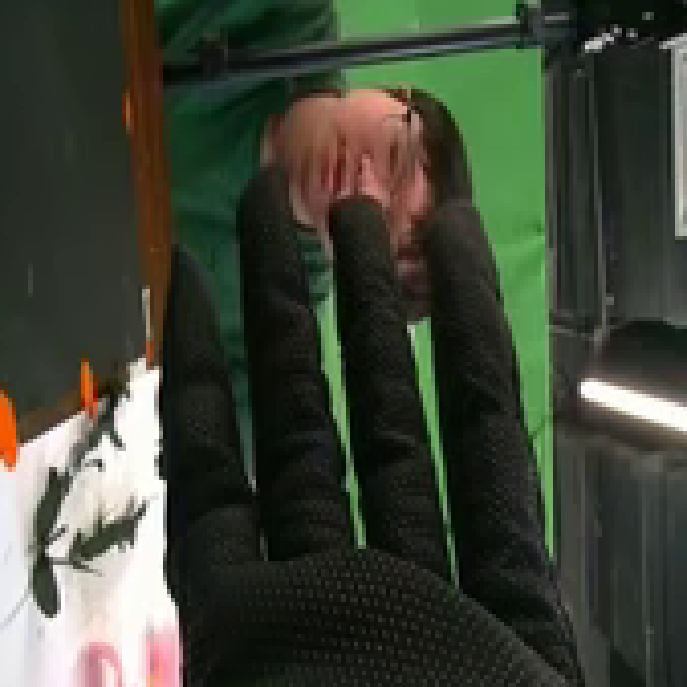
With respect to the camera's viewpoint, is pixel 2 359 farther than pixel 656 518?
No

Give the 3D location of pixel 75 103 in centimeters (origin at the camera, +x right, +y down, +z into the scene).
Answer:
(-16.4, -8.2, 28.6)

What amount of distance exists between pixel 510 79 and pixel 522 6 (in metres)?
0.979

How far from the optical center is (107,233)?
1.057 feet

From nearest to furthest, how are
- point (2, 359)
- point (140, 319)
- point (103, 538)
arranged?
point (2, 359)
point (103, 538)
point (140, 319)

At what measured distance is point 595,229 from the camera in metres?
2.297

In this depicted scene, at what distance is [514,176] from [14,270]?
4.830 feet

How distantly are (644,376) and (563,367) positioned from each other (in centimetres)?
46.7

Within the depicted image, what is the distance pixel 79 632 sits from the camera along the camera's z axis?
24.1 centimetres

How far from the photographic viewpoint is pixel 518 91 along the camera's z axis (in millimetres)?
1488

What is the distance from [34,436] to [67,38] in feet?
0.477

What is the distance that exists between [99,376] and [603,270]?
2456 millimetres

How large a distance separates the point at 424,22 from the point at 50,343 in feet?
4.542

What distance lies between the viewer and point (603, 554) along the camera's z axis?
7.809 ft

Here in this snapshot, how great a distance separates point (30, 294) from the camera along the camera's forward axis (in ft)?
0.721

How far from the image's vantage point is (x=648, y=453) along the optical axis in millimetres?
2077

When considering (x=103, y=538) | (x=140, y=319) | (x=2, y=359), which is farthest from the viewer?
(x=140, y=319)

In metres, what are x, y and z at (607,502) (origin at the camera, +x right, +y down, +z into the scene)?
(1.377, 0.465, 2.333)

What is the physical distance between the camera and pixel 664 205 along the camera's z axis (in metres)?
1.916

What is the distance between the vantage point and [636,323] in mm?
2175

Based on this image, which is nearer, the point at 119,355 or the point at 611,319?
the point at 119,355

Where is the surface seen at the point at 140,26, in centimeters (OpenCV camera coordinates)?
(-19.5, -17.1, 44.9)

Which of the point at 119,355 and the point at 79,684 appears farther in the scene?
the point at 119,355
